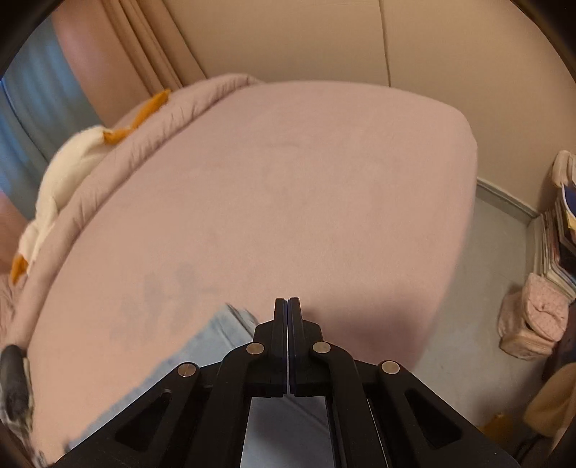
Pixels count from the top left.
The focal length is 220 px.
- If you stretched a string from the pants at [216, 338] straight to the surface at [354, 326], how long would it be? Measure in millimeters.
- Looks like 103mm.
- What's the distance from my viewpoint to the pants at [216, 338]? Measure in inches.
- 6.1in or so.
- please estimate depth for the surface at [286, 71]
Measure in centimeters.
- I'd estimate 79.0cm.
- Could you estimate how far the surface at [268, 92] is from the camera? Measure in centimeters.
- About 45.4cm.
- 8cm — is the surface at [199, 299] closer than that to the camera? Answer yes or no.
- no
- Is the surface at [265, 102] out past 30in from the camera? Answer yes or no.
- no
